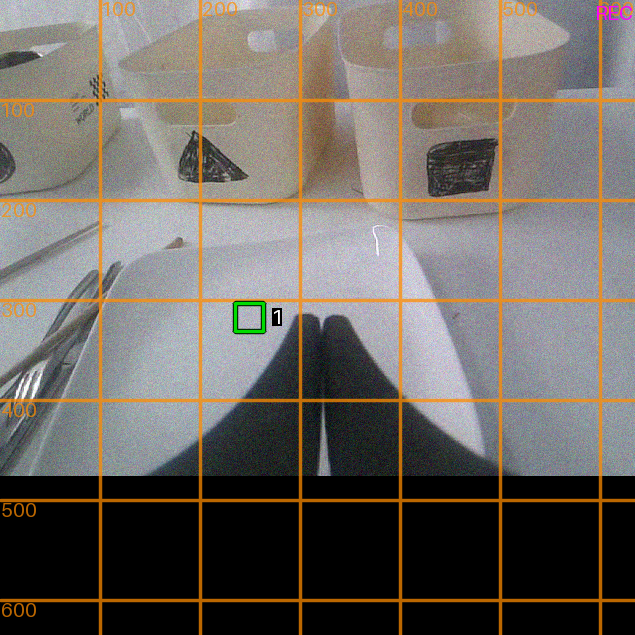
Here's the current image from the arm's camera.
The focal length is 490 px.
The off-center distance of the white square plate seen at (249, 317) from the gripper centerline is 1.8 inches left.
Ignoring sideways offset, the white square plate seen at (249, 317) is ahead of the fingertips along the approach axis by 7.4 inches.
